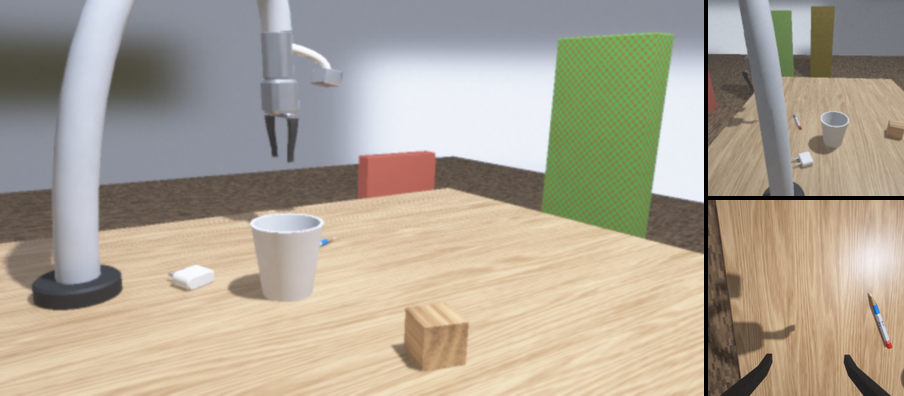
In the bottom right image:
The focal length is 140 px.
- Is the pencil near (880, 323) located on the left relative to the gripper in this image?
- No
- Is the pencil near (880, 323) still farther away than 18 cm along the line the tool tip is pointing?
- No
